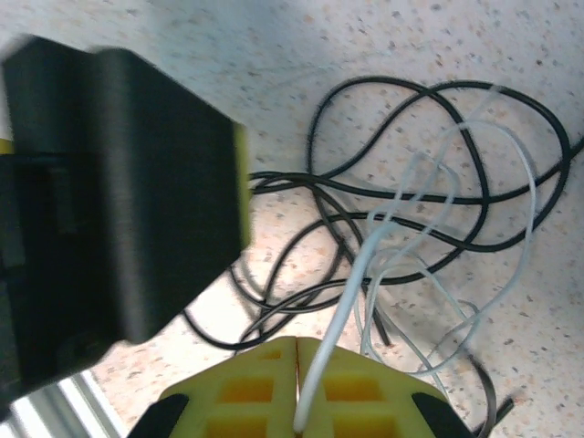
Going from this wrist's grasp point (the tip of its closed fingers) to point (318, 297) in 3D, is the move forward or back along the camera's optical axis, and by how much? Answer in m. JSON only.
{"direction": "forward", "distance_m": 0.081}

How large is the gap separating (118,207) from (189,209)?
1.5 centimetres

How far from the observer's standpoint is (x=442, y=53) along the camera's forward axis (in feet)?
0.554

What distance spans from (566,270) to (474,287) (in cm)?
4.0

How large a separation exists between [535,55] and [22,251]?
20.5 cm

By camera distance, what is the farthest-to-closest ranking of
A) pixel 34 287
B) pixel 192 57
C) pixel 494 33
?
pixel 192 57, pixel 494 33, pixel 34 287

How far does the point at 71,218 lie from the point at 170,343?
0.446 feet

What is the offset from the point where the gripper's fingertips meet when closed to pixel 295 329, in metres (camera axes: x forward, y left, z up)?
(0.083, 0.000, -0.018)

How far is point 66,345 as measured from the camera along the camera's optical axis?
0.066 metres

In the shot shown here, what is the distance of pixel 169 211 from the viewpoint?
0.246ft

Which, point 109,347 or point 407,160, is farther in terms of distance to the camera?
point 407,160

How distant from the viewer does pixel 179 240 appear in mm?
78

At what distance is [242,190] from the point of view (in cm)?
9.5

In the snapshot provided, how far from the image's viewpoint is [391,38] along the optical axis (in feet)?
0.565

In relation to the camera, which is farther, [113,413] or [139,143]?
[113,413]

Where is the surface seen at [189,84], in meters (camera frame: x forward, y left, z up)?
(0.186, 0.054, 0.072)

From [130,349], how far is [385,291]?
0.135 m

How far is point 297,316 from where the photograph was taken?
0.577 ft

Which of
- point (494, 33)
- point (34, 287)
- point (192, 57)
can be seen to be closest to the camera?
point (34, 287)

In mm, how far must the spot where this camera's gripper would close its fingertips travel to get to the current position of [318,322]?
83

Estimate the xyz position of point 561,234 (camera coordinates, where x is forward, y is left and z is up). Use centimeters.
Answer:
(16.0, -12.1, -0.5)

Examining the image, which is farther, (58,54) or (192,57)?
(192,57)

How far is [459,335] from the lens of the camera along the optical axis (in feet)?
0.542

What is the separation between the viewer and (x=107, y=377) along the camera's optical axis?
0.618 feet

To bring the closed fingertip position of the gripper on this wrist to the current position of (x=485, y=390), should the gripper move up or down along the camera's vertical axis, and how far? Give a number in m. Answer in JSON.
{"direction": "down", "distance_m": 0.042}

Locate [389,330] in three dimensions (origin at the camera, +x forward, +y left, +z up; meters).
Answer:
(0.170, -0.046, -0.051)

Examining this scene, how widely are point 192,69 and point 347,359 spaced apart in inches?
6.59
